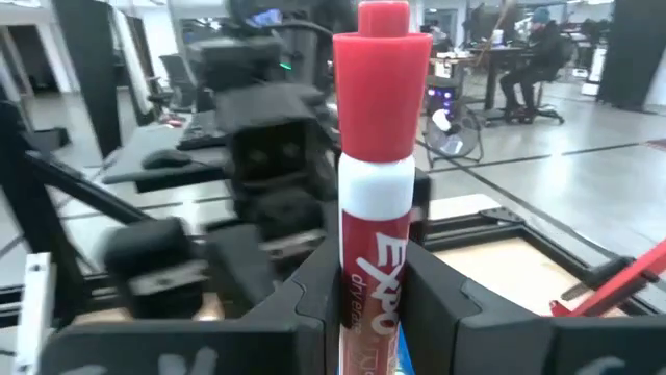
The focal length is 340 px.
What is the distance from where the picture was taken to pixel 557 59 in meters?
4.381

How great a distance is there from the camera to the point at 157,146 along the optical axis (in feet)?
3.112

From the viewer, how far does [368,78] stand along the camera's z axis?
0.202 feet

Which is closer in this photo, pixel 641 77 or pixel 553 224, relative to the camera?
pixel 553 224

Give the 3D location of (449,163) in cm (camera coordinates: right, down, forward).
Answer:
(113.7, -26.0, 335.7)

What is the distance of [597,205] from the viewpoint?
2.465 metres

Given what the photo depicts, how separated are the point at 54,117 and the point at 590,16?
6.815 metres

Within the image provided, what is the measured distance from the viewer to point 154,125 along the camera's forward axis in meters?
1.232

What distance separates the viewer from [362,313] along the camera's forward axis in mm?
85

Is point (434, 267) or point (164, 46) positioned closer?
point (434, 267)

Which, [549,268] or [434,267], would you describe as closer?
[434,267]

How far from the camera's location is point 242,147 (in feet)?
0.576

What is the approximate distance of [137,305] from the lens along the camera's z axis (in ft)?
0.569

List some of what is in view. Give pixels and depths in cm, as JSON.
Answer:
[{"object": "red marker", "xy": [370, 188], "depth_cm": 7.0}]

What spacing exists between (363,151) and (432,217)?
636 millimetres

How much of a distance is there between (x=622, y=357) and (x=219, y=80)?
0.222 m

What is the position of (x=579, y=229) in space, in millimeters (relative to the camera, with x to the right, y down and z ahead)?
(1599, 265, 2187)

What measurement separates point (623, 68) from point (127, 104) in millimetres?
6358
